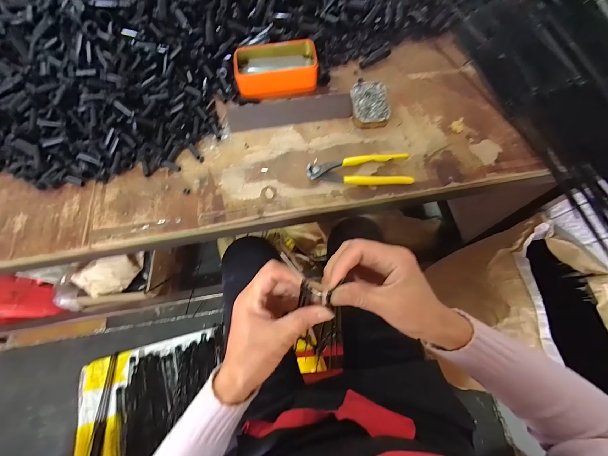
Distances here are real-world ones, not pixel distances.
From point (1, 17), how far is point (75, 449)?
1.19 metres

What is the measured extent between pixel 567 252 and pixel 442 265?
0.849ft

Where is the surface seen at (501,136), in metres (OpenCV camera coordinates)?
(0.331, -0.154, 0.463)

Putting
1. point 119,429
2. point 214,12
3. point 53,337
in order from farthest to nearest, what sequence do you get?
point 53,337 → point 119,429 → point 214,12

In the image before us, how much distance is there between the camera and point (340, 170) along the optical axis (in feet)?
1.48

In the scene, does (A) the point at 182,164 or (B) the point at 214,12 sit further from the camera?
(B) the point at 214,12

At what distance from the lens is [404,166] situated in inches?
17.82

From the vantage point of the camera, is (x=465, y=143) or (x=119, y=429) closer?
(x=465, y=143)

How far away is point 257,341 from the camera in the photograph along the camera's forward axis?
26.2cm

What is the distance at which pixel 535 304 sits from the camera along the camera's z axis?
0.48 m

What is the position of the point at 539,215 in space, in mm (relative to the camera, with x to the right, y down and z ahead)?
(495, -26, 580)

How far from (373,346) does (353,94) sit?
432mm

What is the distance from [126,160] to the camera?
44.8 cm

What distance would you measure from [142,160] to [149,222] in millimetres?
110

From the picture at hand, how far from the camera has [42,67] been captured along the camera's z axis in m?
0.44

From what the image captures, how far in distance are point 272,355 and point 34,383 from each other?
1.28 m

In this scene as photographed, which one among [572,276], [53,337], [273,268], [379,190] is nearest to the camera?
[273,268]

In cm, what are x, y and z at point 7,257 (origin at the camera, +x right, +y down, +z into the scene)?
(-43.8, 4.4, 40.7)

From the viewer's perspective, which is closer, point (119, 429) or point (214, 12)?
point (214, 12)

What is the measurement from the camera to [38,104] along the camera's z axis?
44.6cm

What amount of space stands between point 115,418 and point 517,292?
48.85 inches

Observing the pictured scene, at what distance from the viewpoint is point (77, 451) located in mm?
900

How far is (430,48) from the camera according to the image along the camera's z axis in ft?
1.77
